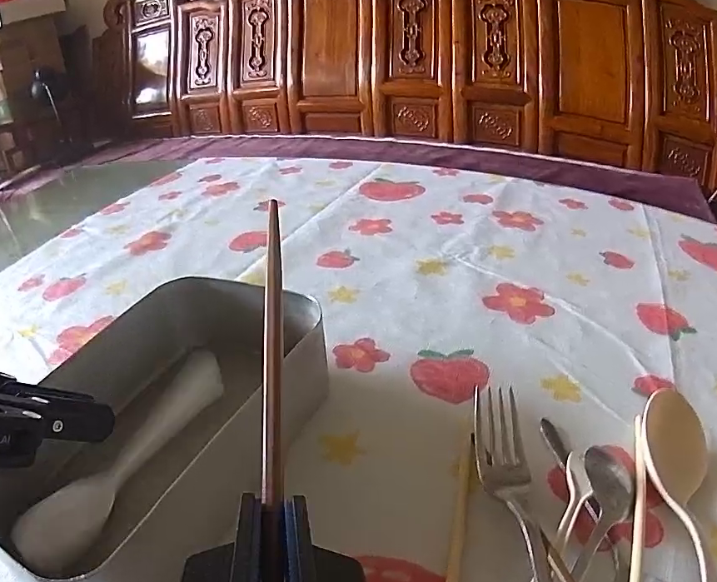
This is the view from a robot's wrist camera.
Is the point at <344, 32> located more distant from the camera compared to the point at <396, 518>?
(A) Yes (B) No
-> A
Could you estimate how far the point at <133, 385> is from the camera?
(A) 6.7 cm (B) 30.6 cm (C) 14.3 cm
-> B
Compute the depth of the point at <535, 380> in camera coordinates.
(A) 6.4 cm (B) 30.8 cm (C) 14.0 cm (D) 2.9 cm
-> B
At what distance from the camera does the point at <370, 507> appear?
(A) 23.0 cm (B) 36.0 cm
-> A
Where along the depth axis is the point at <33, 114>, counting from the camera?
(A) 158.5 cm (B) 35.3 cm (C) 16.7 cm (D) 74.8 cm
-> A
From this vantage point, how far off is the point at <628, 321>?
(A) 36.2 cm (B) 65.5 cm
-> A
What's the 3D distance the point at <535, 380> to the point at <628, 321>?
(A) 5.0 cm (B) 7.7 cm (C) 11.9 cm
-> C
